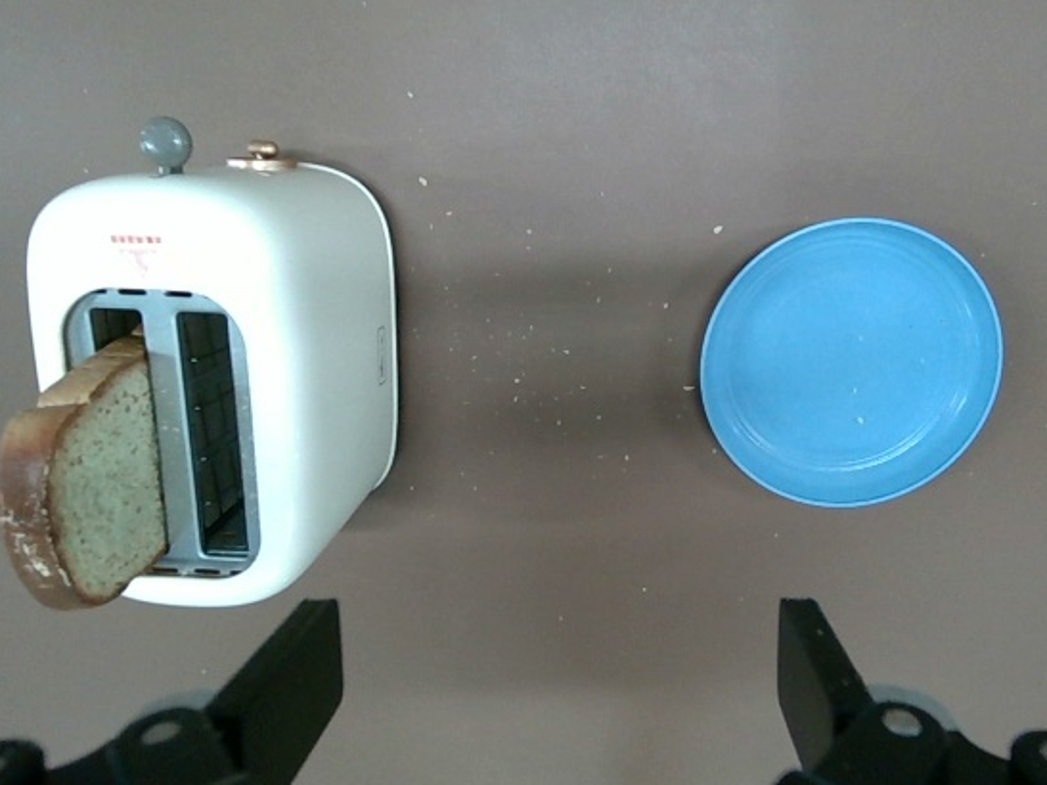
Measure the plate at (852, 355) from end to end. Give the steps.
Actual size ≈ 19.9 cm
Edges: (701, 362), (1002, 362)
Size in pixels = 1002 - 701 = 301 px
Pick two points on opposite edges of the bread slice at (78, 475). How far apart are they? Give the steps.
Actual size ≈ 10.2 cm
Edges: (67, 373), (92, 604)
Size in pixels = √((92 - 67)² + (604 - 373)²) = 232 px
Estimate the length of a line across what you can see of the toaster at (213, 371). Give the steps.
Actual size ≈ 22.2 cm
Edges: (207, 169), (221, 605)
Size in pixels = √((221 - 207)² + (605 - 169)²) = 436 px
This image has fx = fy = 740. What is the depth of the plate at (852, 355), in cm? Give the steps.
Distance from the camera = focal length · actual size / size in pixels = 740 · 19.9 / 301 = 48.9 cm
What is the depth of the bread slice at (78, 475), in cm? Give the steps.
Distance from the camera = focal length · actual size / size in pixels = 740 · 10.2 / 232 = 32.5 cm
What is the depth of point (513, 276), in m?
0.50
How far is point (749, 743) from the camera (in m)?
0.59
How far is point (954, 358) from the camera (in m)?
0.50
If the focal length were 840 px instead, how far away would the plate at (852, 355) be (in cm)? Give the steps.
Distance from the camera = focal length · actual size / size in pixels = 840 · 19.9 / 301 = 55.5 cm
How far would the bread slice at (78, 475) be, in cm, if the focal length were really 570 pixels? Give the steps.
Distance from the camera = focal length · actual size / size in pixels = 570 · 10.2 / 232 = 25.1 cm
